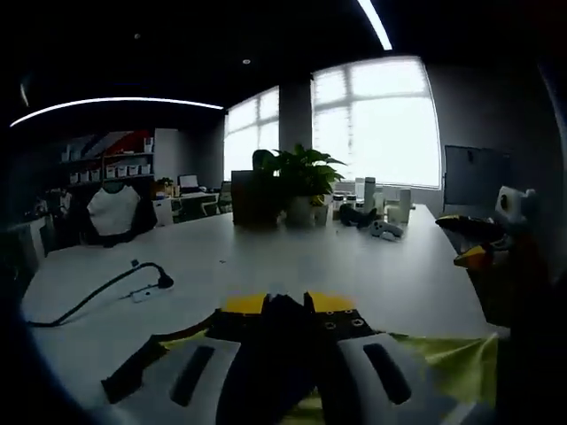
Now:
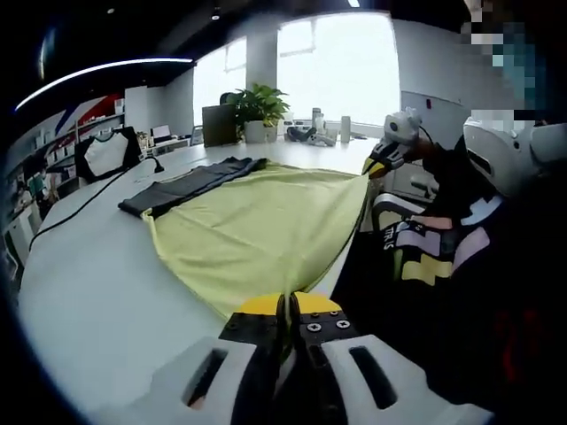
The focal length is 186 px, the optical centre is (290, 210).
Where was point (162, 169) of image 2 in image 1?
[169, 282]
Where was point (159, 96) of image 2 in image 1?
[188, 143]
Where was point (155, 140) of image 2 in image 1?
[181, 190]
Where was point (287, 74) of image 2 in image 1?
[323, 130]
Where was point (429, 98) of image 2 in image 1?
[471, 151]
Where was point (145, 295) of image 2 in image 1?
out of view
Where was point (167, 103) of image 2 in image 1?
[197, 151]
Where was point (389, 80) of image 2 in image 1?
[429, 133]
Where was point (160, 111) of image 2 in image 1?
[189, 158]
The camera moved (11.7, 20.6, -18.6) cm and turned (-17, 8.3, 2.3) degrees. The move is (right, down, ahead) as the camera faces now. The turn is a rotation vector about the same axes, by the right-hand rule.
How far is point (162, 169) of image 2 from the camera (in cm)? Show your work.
In image 1: (169, 282)
Lens distortion: too large to triangulate
Depth by eye ~ 49.0 cm
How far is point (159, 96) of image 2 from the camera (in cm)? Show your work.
In image 1: (188, 143)
Lens distortion: too large to triangulate
Depth by eye ~ 350.4 cm
